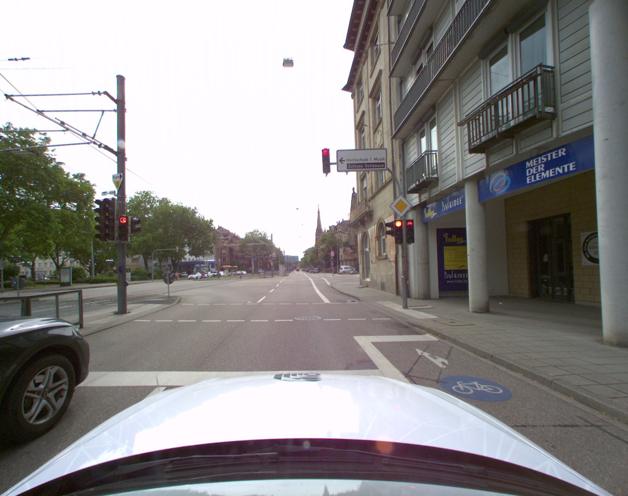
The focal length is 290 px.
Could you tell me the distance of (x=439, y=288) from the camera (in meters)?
12.6

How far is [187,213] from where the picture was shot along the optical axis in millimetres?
68576

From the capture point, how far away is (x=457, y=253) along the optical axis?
12.7 m

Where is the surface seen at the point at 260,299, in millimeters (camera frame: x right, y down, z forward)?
(-2736, 2536, 13960)

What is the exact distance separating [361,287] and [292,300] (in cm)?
736

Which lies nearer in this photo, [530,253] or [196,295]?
[530,253]

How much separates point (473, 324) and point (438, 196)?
6.49 m

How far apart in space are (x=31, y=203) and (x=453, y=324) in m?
36.9

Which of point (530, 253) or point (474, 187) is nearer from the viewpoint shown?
point (474, 187)

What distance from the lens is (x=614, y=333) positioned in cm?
501

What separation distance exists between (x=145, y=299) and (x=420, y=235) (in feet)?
44.1

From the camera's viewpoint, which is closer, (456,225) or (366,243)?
(456,225)

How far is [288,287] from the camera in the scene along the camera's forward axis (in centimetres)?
2335

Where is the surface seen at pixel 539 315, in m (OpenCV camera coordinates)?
(5.80, 1.76, 7.81)

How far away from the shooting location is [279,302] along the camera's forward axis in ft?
41.2

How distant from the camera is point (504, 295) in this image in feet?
40.9

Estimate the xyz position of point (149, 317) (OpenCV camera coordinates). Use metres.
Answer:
(-5.02, 2.09, 8.21)

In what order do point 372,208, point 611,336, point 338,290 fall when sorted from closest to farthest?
point 611,336, point 372,208, point 338,290

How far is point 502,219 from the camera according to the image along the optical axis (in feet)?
42.2

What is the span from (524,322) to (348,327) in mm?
3994

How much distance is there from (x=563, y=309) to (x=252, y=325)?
8.84m

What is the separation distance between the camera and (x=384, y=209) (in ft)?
51.2

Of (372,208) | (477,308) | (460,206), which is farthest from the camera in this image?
(372,208)
